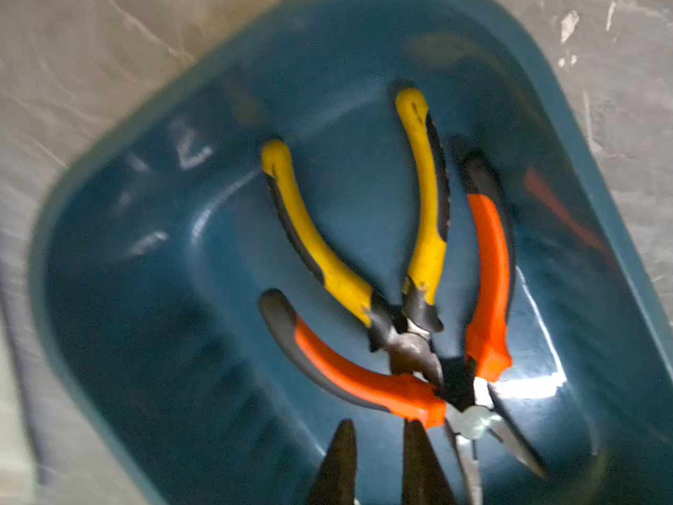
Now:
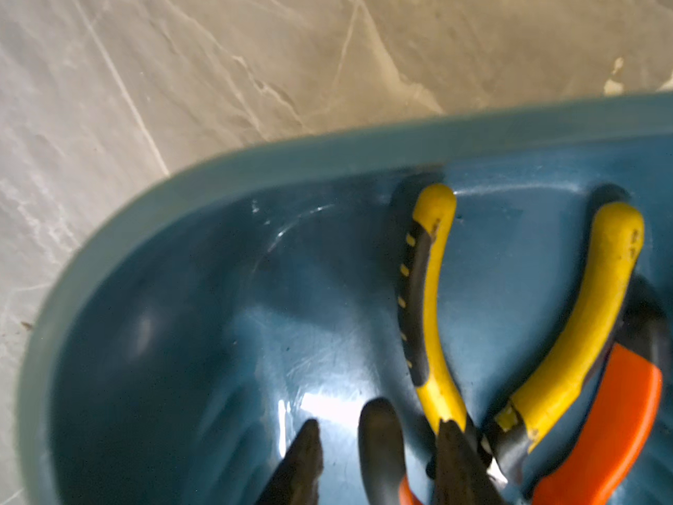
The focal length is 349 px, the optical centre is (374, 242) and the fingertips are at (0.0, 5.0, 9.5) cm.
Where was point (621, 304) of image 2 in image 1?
[433, 161]
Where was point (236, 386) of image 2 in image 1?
[213, 339]
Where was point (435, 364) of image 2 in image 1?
[326, 263]
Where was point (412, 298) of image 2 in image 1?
[292, 225]
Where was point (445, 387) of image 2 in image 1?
[341, 277]
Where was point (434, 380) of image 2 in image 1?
[329, 275]
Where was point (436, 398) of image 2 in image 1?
[338, 288]
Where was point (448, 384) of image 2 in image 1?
[345, 275]
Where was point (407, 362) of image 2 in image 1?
[310, 270]
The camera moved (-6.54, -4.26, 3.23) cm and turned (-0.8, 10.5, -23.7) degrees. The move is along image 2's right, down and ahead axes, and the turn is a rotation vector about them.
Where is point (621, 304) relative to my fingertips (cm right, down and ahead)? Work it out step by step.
Same point in image 1: (433, 161)
Lens distortion: small
Without the rotation = (433, 161) rotated by (0.8, -10.5, 23.7) degrees = (398, 175)
Parallax in x = 398 - 621 = -223 px
Pixels from centre = 398 - 374 = 24 px
Depth = (focal length × move right - pixels from centre × move ahead) / parallax = (349 × (-6.54) - 24 × 3.23) / (-223) = (-2282.46 - 77.52) / (-223) = -2359.98 / (-223) = 10.6 cm
Right of the camera = (x - centre x) × depth / focal length = (621 - 374) × 10.6 / 349 = 7.5 cm
Down from the camera = (y - centre y) × depth / focal length = (304 - 242) × 10.6 / 349 = 1.9 cm
Offset = (right, down, depth) - fingertips = (7.5, 1.9, 10.6) - (0.0, 5.0, 9.5) = (7.5, -3.1, 1.1) cm
Between the fingers? no
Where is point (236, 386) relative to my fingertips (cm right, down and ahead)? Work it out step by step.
Same point in image 1: (213, 339)
Lens distortion: small
Without the rotation = (213, 339) rotated by (0.8, -10.5, 23.7) degrees = (100, 250)
Parallax in x = 100 - 236 = -136 px
Pixels from centre = 100 - 374 = -274 px
Depth = (focal length × move right - pixels from centre × move ahead) / parallax = (349 × (-6.54) - (-274) × 3.23) / (-136) = (-2282.46 - (-885.02)) / (-136) = -1397.44 / (-136) = 10.3 cm
Right of the camera ≈ -4.1 cm
Down from the camera ≈ 4.0 cm
Offset = (right, down, depth) - fingertips = (-4.1, 4.0, 10.3) - (0.0, 5.0, 9.5) = (-4.1, -1.0, 0.8) cm
Between the fingers? maybe
